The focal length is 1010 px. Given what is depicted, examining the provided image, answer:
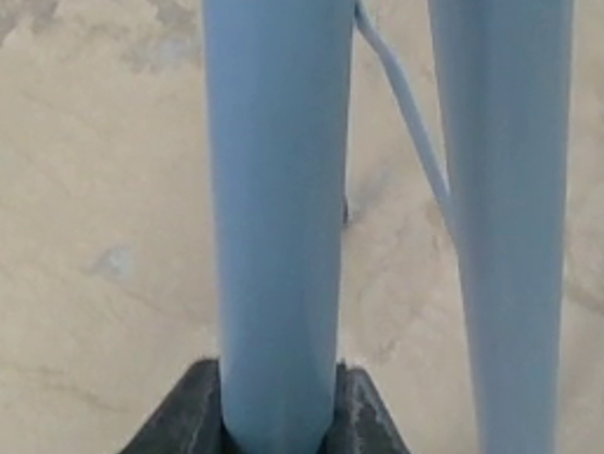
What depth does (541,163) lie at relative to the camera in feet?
0.46

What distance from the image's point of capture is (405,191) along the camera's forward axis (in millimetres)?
378

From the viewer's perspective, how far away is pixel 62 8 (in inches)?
18.74

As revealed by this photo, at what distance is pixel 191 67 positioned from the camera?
1.435 feet

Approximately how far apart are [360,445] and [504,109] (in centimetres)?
5.1

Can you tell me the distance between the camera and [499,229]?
152 millimetres

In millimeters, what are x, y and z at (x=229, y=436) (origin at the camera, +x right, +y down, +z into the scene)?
(-8, 23, 114)

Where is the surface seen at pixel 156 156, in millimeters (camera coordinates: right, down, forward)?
(-58, -29, 411)

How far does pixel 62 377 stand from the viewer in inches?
14.14

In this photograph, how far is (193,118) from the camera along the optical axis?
16.52 inches

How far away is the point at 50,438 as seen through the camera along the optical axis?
1.135ft

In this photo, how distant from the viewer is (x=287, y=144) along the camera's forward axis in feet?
0.29

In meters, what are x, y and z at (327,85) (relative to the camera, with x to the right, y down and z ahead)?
(0.002, -0.012, 0.086)
